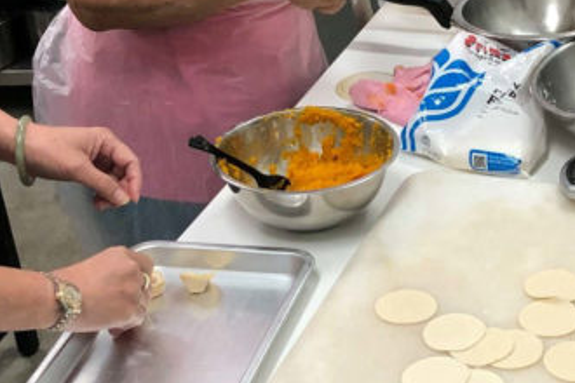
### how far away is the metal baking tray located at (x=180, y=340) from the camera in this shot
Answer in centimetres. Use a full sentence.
In camera coordinates, the metal baking tray located at (x=180, y=340) has a depth of 142 centimeters.

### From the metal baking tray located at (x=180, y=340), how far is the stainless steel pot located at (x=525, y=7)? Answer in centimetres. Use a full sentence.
The distance separating the metal baking tray located at (x=180, y=340) and the stainless steel pot located at (x=525, y=7) is roughly 77 centimeters.

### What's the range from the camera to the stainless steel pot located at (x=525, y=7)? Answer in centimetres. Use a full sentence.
The camera depth at the stainless steel pot located at (x=525, y=7) is 200 centimeters.

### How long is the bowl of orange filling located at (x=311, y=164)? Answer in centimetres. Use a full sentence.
The actual length of the bowl of orange filling located at (x=311, y=164) is close to 21 centimeters.

